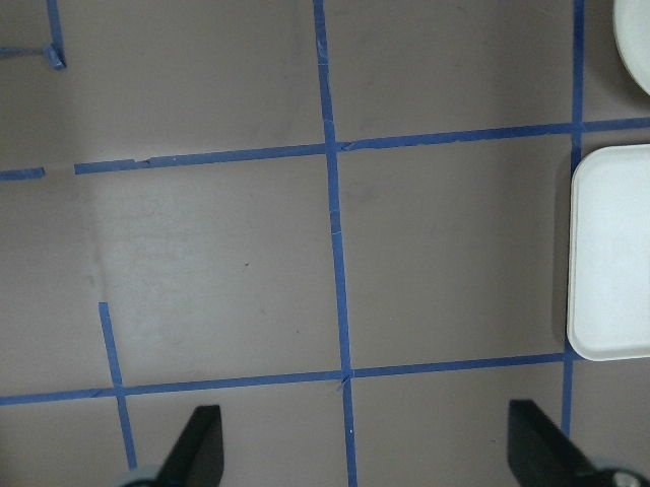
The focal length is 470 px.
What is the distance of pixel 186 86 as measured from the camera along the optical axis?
44.3 cm

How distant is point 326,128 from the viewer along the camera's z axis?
0.453 meters

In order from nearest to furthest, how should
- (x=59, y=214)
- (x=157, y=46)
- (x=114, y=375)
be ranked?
(x=157, y=46) → (x=59, y=214) → (x=114, y=375)

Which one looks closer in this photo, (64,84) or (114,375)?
(64,84)

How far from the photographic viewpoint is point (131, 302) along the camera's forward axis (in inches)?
19.22

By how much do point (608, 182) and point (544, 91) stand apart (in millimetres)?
111

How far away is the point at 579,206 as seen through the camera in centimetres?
46.9

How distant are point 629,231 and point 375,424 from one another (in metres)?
0.332

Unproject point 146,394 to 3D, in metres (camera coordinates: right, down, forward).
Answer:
(-0.195, 0.163, 0.511)

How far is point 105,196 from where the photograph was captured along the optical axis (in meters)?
0.464

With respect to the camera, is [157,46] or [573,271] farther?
[573,271]

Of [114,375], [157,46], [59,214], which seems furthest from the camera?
[114,375]

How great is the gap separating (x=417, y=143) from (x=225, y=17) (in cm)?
21.2

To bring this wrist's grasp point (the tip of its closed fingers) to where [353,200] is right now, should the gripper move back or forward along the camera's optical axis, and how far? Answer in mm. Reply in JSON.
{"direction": "forward", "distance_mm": 308}

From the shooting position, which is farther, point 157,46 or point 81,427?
point 81,427

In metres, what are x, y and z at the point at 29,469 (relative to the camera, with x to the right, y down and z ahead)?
(-0.337, 0.256, 0.530)

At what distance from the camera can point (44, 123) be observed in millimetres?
448

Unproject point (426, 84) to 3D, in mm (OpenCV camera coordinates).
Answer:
(93, -150, 445)

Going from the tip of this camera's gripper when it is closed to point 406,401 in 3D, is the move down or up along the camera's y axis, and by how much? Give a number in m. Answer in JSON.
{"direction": "down", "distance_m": 0.115}

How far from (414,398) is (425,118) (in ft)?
0.970

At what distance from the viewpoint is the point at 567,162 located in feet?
1.514

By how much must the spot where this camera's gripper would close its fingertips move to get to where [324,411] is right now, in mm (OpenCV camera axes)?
(-15, 126, 357)

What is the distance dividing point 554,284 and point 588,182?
0.355 feet

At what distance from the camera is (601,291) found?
0.488 metres

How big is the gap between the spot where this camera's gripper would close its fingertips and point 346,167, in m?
0.328

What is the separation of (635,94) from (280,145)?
1.123ft

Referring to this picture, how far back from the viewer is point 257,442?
0.525m
